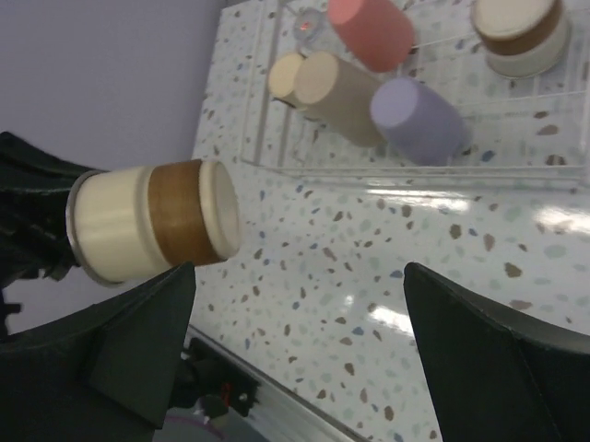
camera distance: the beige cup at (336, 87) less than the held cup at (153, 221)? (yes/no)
No.

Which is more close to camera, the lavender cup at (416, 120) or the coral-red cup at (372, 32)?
The lavender cup.

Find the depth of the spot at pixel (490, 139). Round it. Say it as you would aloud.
Seventeen inches.

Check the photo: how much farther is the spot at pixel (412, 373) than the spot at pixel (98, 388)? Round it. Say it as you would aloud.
Fifteen inches.

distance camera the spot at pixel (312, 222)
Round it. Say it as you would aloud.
Twenty-four inches.

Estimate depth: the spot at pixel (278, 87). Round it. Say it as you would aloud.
Nineteen inches.

